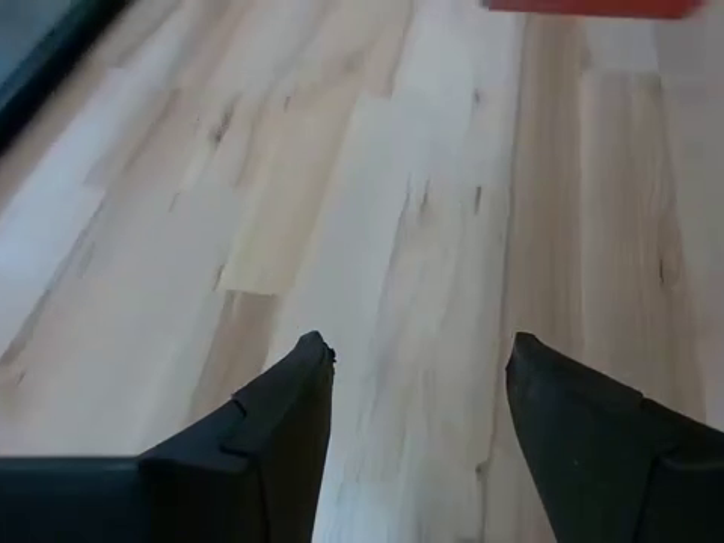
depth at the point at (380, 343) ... 21.2 cm
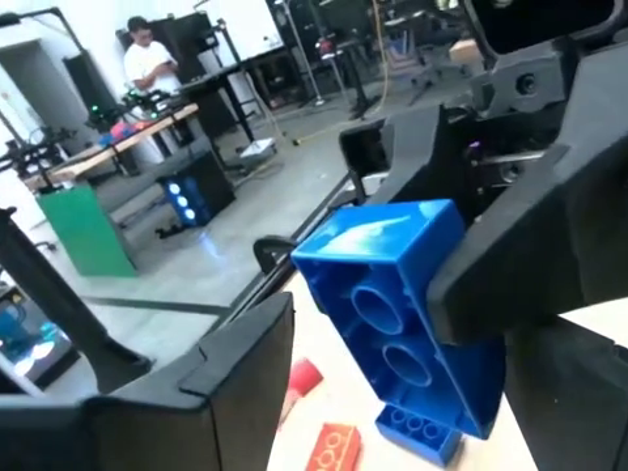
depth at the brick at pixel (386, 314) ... 9.0 cm
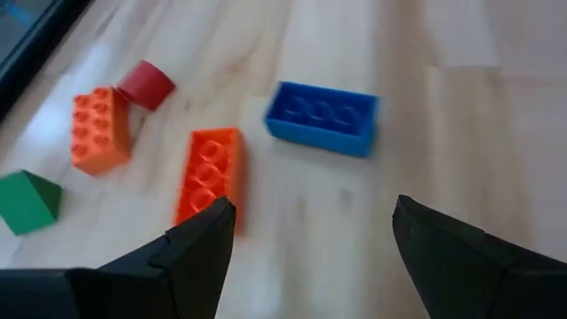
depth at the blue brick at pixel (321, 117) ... 17.4 cm
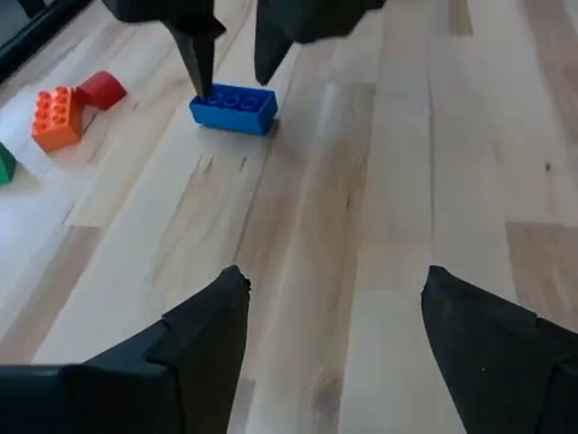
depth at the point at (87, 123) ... 36.2 cm
